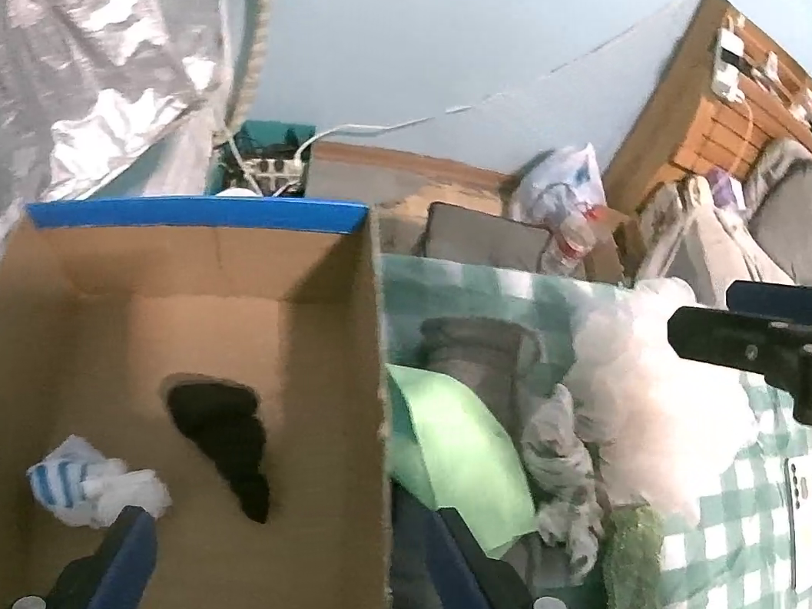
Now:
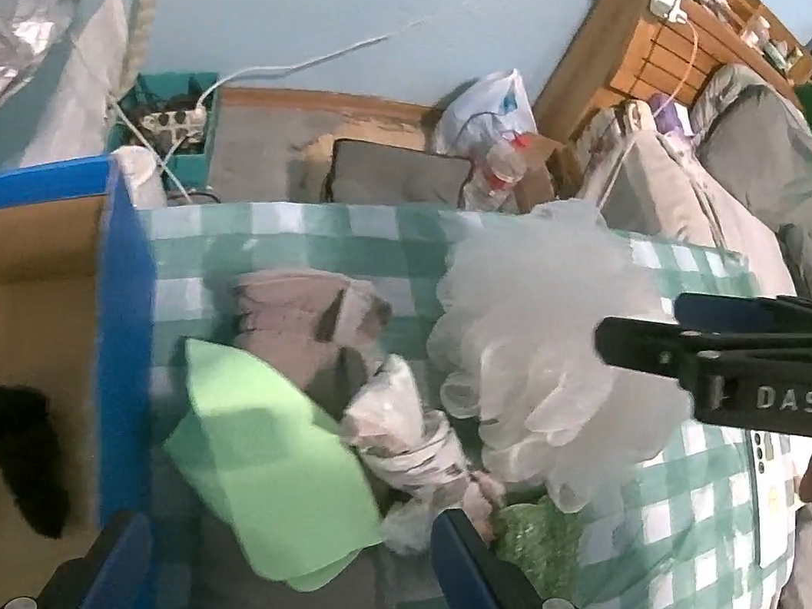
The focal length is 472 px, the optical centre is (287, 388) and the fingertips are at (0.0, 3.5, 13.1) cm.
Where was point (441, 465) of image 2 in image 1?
[582, 470]
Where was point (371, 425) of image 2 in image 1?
[547, 432]
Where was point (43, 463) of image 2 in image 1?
[254, 456]
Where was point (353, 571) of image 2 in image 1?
[511, 555]
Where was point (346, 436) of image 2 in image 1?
[529, 441]
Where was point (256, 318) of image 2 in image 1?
[450, 350]
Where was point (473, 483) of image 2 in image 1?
[594, 491]
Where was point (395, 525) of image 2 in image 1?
[547, 517]
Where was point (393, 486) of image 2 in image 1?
[544, 487]
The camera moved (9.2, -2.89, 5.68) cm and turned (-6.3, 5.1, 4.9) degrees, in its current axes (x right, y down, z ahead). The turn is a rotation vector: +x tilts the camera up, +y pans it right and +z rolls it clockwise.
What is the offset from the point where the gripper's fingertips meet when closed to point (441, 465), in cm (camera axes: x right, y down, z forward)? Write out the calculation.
Match in image 1: (582, 470)
Lens distortion: too large to triangulate
Estimated depth ~ 21.5 cm
Right of the camera ~ 7.4 cm
Down from the camera ~ 3.7 cm
From the fingertips = (right, down, depth) - fingertips = (7.4, 3.7, 21.5) - (0.0, 3.5, 13.1) = (7.4, 0.2, 8.4) cm
Would closing now pinch that exact spot? no
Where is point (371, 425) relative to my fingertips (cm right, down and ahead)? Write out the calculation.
Match in image 1: (547, 432)
Lens distortion: too large to triangulate
Estimated depth ~ 19.2 cm
Right of the camera = (x - centre x) * depth / focal length = (371 - 287) * 19.2 / 472 = 3.4 cm
Down from the camera = (y - centre y) * depth / focal length = (425 - 388) * 19.2 / 472 = 1.5 cm
From the fingertips = (right, down, depth) - fingertips = (3.4, 1.5, 19.2) - (0.0, 3.5, 13.1) = (3.4, -2.0, 6.1) cm
Would closing now pinch that exact spot? no
